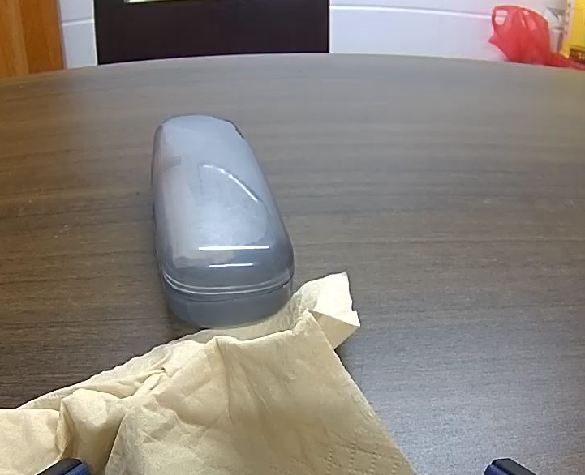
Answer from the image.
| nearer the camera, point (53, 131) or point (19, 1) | Point (53, 131) |
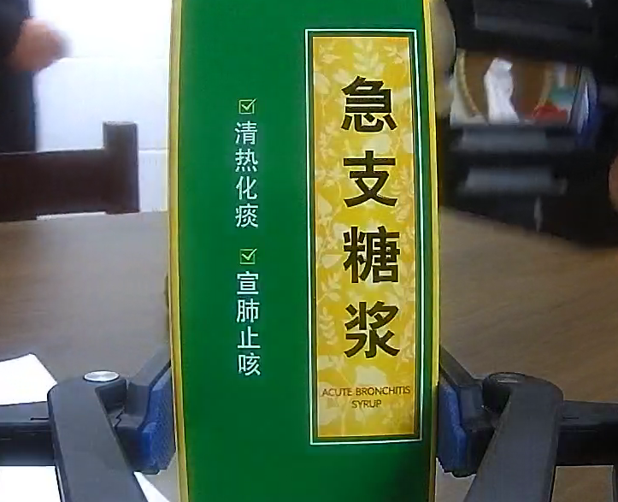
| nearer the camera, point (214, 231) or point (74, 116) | Point (214, 231) |
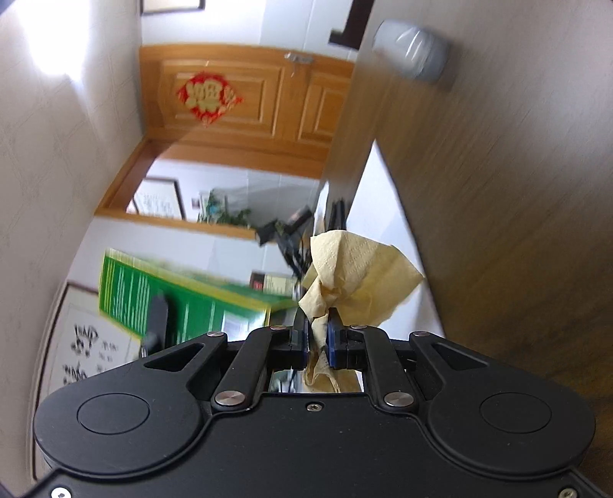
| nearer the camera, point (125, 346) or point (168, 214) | Point (125, 346) |
